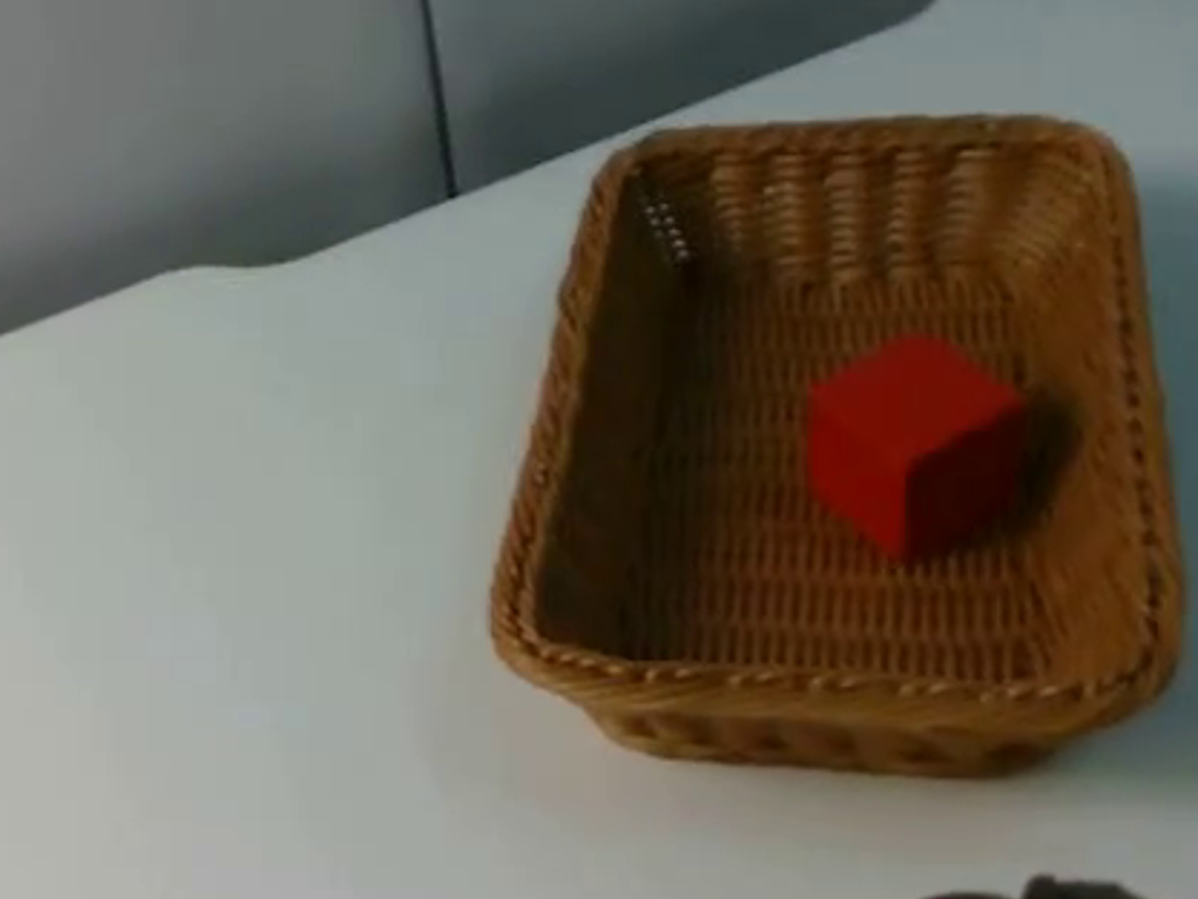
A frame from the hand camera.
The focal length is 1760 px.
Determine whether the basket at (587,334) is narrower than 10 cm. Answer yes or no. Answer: No.
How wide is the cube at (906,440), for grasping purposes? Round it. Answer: 8 cm.
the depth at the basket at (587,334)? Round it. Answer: 64 cm.
